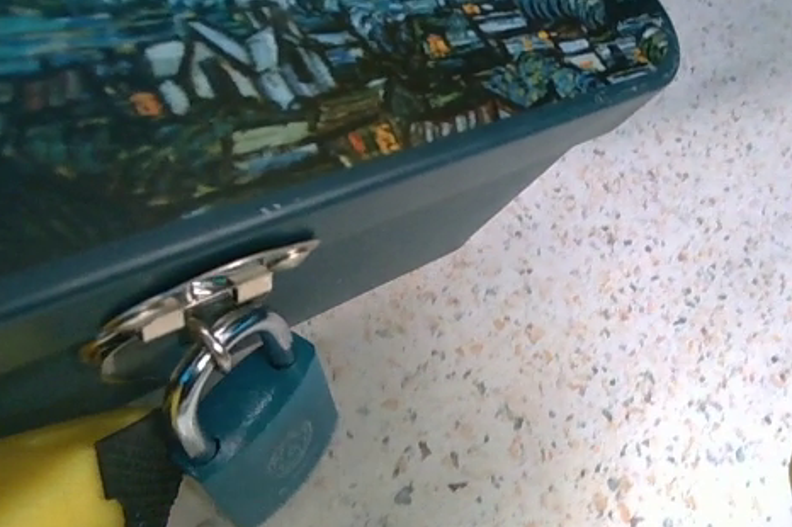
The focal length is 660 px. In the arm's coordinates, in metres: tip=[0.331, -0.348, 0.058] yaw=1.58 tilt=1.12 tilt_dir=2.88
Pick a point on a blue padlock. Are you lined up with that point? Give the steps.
Blue padlock: pixel (250, 407)
Where the gripper would land if it went straight down: (365, 493)
Gap right in the image ≈ -0.031 m
Gap up in the image ≈ 0.003 m
Image right, in the arm's axes = (cos(yaw), sin(yaw)) = (cos(1.58), sin(1.58)) = (-0.009, 1.000)
Image up, in the arm's axes = (-sin(yaw), cos(yaw)) = (-1.000, -0.009)
Move = gap right × image right + gap up × image up = -0.031 × (-0.009, 1.000) + 0.003 × (-1.000, -0.009) = (-0.003, -0.031) m
Goal = tip + move = (0.331, -0.348) + (-0.003, -0.031) = (0.328, -0.379) m
Length of the move = √((-0.003)² + (-0.031)²) = 0.031 m
Lined up (within 0.02 m)? 0.031 ≥ 0.02, so no
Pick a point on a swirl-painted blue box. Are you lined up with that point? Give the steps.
Swirl-painted blue box: pixel (174, 92)
Where the gripper would land if it went straight down: (365, 493)
Gap right in the image ≈ -0.051 m
Gap up in the image ≈ 0.022 m
Image right, in the arm's axes = (cos(yaw), sin(yaw)) = (cos(1.58), sin(1.58)) = (-0.009, 1.000)
Image up, in the arm's axes = (-sin(yaw), cos(yaw)) = (-1.000, -0.009)
Move = gap right × image right + gap up × image up = -0.051 × (-0.009, 1.000) + 0.022 × (-1.000, -0.009) = (-0.022, -0.051) m
Goal = tip + move = (0.331, -0.348) + (-0.022, -0.051) = (0.309, -0.399) m
Length of the move = √((-0.022)² + (-0.051)²) = 0.056 m
Lined up (within 0.02 m)? 0.056 ≥ 0.02, so no
